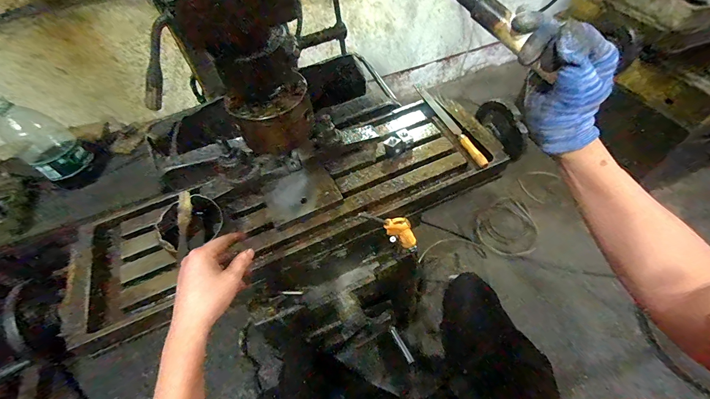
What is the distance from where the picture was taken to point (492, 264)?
142.8cm

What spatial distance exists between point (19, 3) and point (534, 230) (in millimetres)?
2273

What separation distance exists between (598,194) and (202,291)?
426mm

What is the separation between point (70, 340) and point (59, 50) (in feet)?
4.585

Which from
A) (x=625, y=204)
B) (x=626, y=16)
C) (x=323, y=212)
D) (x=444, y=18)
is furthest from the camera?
(x=444, y=18)

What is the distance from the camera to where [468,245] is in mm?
1401

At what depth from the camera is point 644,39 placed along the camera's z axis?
0.956 metres

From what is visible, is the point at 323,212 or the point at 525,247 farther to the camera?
the point at 525,247

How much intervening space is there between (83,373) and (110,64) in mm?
1322

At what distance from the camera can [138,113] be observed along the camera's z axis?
156.6 centimetres

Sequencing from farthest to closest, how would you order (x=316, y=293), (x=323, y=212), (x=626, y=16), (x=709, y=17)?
(x=626, y=16)
(x=709, y=17)
(x=316, y=293)
(x=323, y=212)

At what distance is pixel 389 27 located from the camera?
172.8 cm

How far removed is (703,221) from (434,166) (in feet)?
2.428

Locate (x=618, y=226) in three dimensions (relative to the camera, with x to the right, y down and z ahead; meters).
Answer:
(0.267, 0.027, 0.317)

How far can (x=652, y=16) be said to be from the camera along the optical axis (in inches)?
35.07

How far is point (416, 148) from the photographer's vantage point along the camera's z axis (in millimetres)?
632

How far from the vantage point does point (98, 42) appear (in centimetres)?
132.8

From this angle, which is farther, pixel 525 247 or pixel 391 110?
pixel 525 247

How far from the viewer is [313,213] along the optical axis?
0.552m

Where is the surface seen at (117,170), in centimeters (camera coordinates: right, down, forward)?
(-101.6, -12.6, 133.4)

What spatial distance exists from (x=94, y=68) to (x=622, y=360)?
246.5cm

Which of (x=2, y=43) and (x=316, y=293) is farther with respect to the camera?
(x=2, y=43)

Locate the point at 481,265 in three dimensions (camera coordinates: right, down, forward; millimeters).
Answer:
(563, 294, 1389)
